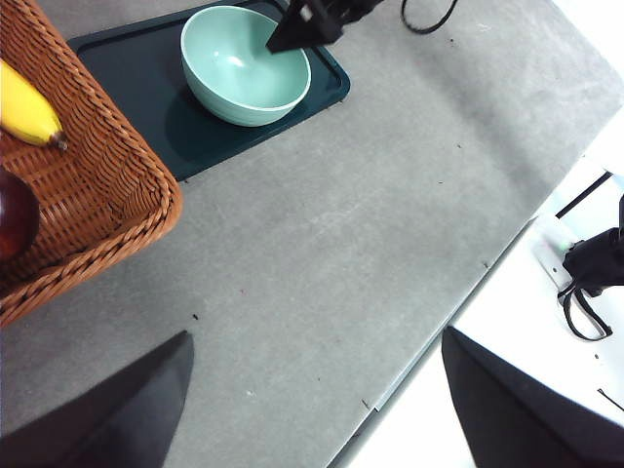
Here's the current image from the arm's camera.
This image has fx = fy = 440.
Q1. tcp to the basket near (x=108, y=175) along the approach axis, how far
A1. 22.9 cm

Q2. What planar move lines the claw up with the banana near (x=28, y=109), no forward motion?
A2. 20.7 cm left; 4.4 cm up

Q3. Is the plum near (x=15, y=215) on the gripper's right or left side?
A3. left

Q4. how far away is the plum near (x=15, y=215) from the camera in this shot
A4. 27.6 cm

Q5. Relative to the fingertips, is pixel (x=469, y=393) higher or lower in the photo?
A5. lower

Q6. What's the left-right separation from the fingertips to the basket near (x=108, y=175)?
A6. 16.2 cm left

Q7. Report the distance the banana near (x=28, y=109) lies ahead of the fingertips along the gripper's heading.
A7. 22.1 cm

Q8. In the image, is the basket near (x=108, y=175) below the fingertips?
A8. no

